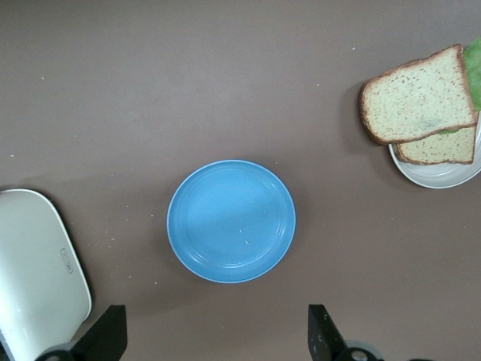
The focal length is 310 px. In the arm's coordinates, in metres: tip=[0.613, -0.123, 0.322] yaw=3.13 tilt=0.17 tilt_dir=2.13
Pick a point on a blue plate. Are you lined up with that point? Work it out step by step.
Blue plate: at (230, 223)
Spot straight below the gripper: (211, 187)
Offset right in the picture ~ 0.029 m
Offset up in the picture ~ -0.061 m
Picture right, in the arm's axes = (cos(yaw), sin(yaw)) = (cos(3.13), sin(3.13)) = (-1.000, 0.012)
Picture up, in the arm's axes = (-sin(yaw), cos(yaw)) = (-0.012, -1.000)
Move = offset right * picture right + offset up * picture up = 0.029 * (-1.000, 0.012) + (-0.061) * (-0.012, -1.000) = (-0.028, 0.061) m
Target = tip + move = (0.613, -0.123) + (-0.028, 0.061) = (0.585, -0.062) m
Length of the move = sqrt((-0.028)**2 + 0.061**2) = 0.067 m
Lined up (within 0.02 m)? 0.067 >= 0.02, so no
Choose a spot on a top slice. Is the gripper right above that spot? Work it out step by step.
Top slice: at (420, 98)
Spot straight below the gripper: (211, 187)
Offset right in the picture ~ 0.305 m
Offset up in the picture ~ 0.126 m
Picture right, in the arm's axes = (cos(yaw), sin(yaw)) = (cos(3.13), sin(3.13)) = (-1.000, 0.012)
Picture up, in the arm's axes = (-sin(yaw), cos(yaw)) = (-0.012, -1.000)
Move = offset right * picture right + offset up * picture up = 0.305 * (-1.000, 0.012) + 0.126 * (-0.012, -1.000) = (-0.307, -0.122) m
Target = tip + move = (0.613, -0.123) + (-0.307, -0.122) = (0.306, -0.245) m
Length of the move = sqrt((-0.307)**2 + (-0.122)**2) = 0.330 m
Lined up (within 0.02 m)? 0.330 >= 0.02, so no
